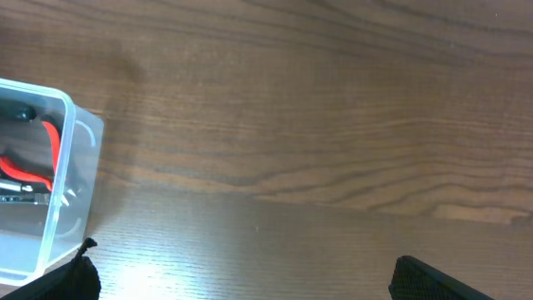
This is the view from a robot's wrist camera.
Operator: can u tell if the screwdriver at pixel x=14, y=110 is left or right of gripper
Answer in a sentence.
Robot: I'd say left.
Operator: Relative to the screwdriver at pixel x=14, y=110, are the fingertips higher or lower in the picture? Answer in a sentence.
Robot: The fingertips are lower in the picture.
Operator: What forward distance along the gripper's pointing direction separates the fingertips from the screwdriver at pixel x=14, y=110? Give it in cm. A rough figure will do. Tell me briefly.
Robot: 28 centimetres or so.
